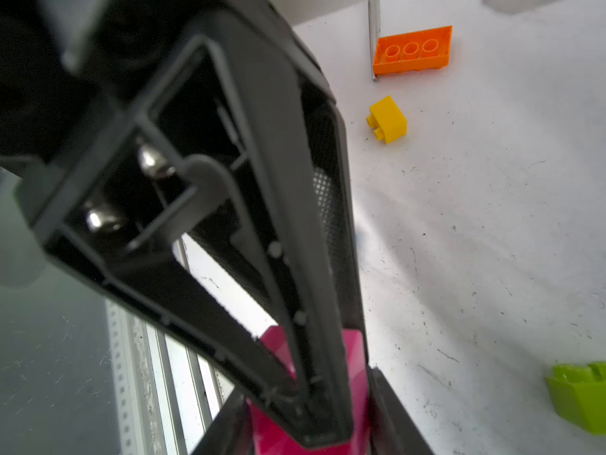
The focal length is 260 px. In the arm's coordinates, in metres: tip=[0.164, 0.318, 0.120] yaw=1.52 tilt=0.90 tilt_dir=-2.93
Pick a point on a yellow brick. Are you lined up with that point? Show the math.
Yellow brick: at (387, 120)
Going straight down, the gripper lands at: (312, 385)
Gap right in the picture ≈ 0.039 m
Gap up in the picture ≈ 0.181 m
Picture right, in the arm's axes = (cos(yaw), sin(yaw)) = (cos(1.52), sin(1.52)) = (0.051, 0.999)
Picture up, in the arm's axes = (-sin(yaw), cos(yaw)) = (-0.999, 0.051)
Move = gap right · picture right + gap up · picture up = 0.039 · (0.051, 0.999) + 0.181 · (-0.999, 0.051) = (-0.179, 0.048) m
Target = tip + move = (0.164, 0.318) + (-0.179, 0.048) = (-0.015, 0.366) m
Length of the move = √((-0.179)² + 0.048²) = 0.185 m
Lined up (within 0.02 m)? 0.185 ≥ 0.02, so no
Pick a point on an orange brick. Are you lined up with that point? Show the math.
Orange brick: at (413, 51)
Going straight down, the gripper lands at: (312, 385)
Gap right in the picture ≈ 0.070 m
Gap up in the picture ≈ 0.255 m
Picture right, in the arm's axes = (cos(yaw), sin(yaw)) = (cos(1.52), sin(1.52)) = (0.051, 0.999)
Picture up, in the arm's axes = (-sin(yaw), cos(yaw)) = (-0.999, 0.051)
Move = gap right · picture right + gap up · picture up = 0.070 · (0.051, 0.999) + 0.255 · (-0.999, 0.051) = (-0.251, 0.083) m
Target = tip + move = (0.164, 0.318) + (-0.251, 0.083) = (-0.087, 0.401) m
Length of the move = √((-0.251)² + 0.083²) = 0.264 m
Lined up (within 0.02 m)? 0.264 ≥ 0.02, so no
